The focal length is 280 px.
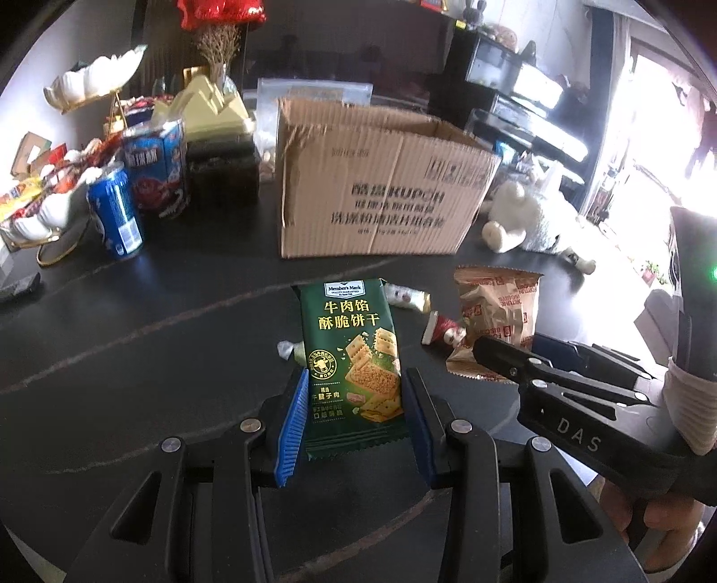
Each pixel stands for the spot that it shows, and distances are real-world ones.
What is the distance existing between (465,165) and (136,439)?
387 mm

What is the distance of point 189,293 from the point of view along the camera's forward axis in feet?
0.790

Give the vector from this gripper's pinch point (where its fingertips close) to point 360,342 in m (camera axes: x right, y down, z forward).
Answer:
(0.003, -0.017, -0.002)

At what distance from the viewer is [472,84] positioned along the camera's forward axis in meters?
1.088

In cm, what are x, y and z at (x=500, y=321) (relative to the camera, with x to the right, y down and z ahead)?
(9.1, 1.1, 15.4)

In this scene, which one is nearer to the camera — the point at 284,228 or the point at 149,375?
the point at 149,375

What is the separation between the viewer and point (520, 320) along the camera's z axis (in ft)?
0.507

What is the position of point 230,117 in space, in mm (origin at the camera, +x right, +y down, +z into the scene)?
(-199, -299, 333)

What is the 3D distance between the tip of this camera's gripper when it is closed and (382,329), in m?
0.027

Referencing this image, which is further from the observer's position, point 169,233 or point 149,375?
point 169,233

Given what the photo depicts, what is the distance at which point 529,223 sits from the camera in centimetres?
38.0

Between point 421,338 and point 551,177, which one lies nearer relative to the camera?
point 421,338

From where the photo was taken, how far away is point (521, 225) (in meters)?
0.388

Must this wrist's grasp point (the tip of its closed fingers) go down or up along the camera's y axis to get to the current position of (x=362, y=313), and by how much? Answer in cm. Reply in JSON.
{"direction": "up", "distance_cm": 3.0}

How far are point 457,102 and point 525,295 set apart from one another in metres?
1.713

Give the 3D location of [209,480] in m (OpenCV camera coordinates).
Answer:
(-0.044, 0.053, 0.062)

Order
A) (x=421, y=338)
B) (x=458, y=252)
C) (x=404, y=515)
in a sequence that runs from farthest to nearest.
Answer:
(x=458, y=252) > (x=421, y=338) > (x=404, y=515)

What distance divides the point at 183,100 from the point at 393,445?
1.755 feet

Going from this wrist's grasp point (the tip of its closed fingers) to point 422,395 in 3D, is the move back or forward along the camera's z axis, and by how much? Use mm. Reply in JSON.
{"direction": "back", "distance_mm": 34}

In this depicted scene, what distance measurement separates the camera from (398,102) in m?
1.336

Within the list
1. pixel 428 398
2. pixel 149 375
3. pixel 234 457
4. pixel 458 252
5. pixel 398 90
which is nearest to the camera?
pixel 234 457

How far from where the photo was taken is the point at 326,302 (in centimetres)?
13.6

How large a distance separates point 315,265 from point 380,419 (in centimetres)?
21.1

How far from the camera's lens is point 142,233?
10.29 inches

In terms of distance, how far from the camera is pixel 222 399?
0.603 feet

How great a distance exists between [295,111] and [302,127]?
5.67 inches

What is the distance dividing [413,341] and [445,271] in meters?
0.122
